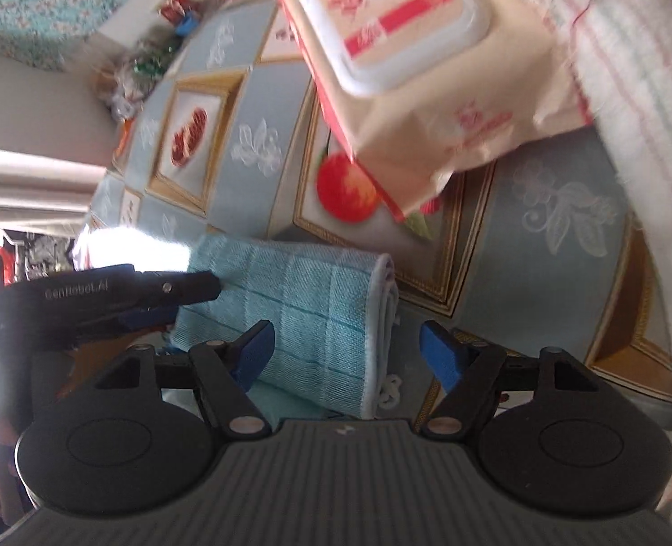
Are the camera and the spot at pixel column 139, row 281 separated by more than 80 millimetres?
Yes
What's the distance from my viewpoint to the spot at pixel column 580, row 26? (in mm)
62 millimetres
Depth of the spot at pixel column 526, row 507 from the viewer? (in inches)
1.4 inches
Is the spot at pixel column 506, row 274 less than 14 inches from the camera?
Yes
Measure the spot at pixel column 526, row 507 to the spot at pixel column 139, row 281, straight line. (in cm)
19.6 centimetres
